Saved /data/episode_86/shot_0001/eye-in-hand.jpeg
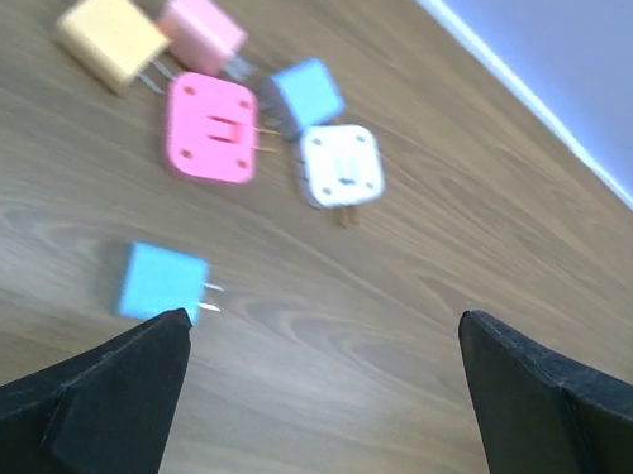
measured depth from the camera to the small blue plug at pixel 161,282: 277 millimeters.
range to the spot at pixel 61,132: 285 millimeters.
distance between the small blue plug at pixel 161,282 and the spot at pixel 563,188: 461 millimeters.
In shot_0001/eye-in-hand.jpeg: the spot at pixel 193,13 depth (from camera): 287 millimeters.
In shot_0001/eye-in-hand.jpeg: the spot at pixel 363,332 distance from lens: 378 millimeters.
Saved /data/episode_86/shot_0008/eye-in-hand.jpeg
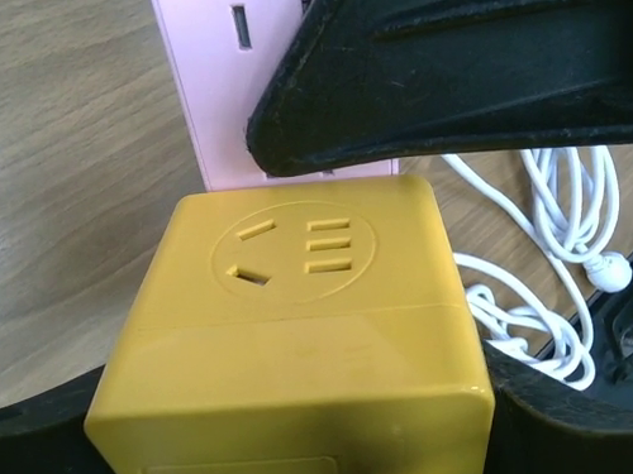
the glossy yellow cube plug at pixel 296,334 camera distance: 79 millimeters.
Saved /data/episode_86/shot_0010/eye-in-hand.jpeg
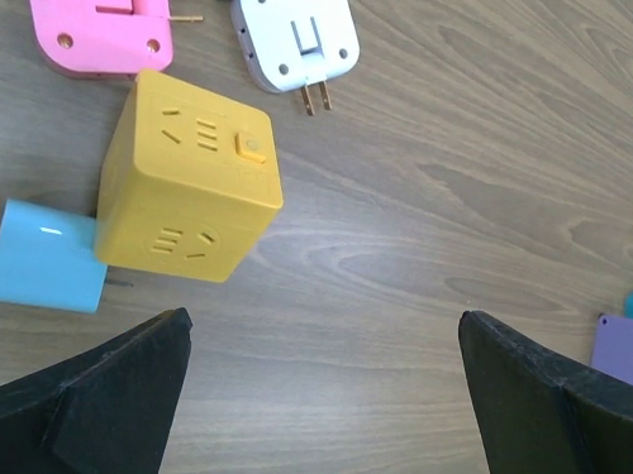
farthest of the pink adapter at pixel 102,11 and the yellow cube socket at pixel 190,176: The pink adapter.
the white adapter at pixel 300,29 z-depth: 270 millimeters.
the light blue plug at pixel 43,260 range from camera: 207 millimeters.
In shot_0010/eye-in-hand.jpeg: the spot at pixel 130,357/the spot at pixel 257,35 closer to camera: The spot at pixel 130,357.
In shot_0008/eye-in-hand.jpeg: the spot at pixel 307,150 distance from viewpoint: 100 millimeters.
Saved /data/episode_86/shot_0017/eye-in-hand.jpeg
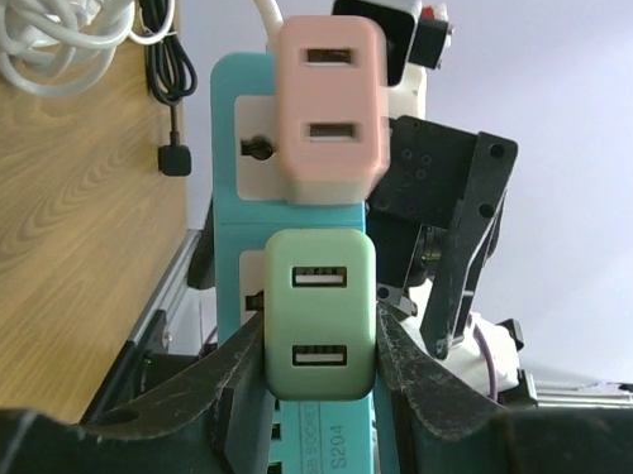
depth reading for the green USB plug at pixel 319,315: 111 millimeters.
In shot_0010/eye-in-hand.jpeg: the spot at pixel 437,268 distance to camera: 354 millimeters.
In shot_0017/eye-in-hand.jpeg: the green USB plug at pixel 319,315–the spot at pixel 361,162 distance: 38 millimeters.
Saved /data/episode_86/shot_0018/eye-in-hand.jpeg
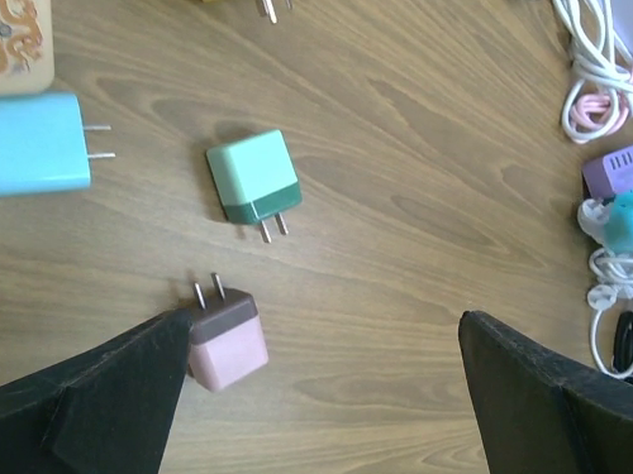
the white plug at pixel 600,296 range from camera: 613 millimeters.
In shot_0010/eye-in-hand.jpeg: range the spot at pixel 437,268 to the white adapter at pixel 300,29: 185 millimeters.
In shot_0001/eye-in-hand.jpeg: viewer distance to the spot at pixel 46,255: 273 millimeters.
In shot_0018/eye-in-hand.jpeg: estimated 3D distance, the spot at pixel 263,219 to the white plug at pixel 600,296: 526 millimeters.
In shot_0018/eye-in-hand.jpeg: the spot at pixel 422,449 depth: 427 millimeters.
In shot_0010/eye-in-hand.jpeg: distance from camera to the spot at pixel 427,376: 358 millimeters.
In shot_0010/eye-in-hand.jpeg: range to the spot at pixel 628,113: 466 millimeters.
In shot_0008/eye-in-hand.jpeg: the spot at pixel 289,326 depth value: 80 millimeters.
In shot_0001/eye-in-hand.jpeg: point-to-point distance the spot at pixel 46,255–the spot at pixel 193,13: 156 millimeters.
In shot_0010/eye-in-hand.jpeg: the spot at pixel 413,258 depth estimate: 342 millimeters.
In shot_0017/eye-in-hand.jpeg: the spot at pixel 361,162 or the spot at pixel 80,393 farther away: The spot at pixel 80,393.
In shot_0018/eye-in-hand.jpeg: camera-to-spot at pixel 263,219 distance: 278 millimeters.
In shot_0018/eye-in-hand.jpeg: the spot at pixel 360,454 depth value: 377 millimeters.
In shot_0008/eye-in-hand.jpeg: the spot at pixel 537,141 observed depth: 87 millimeters.
